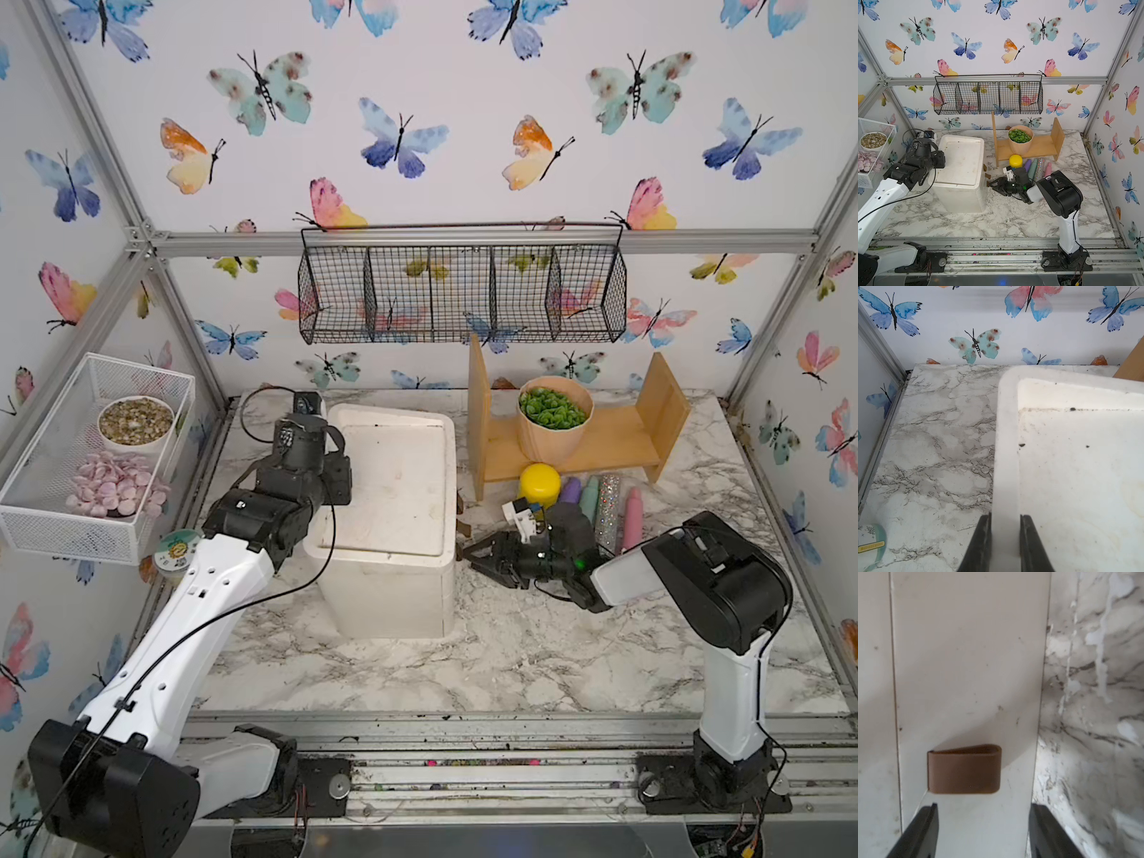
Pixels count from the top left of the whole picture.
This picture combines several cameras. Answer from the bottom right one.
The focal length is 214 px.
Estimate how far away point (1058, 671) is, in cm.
10.7
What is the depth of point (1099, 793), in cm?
8.8
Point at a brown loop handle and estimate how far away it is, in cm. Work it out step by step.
Pixel: (964, 769)
Opposite edges: (927, 769), (1001, 768)
Size in the image = √((1001 - 927)² + (769 - 768)²) = 74 px
True size ≈ 3.6 cm
Depth = focal length × true size / size in the image = 214 × 3.6 / 74 = 10.4 cm
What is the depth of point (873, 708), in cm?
9.0
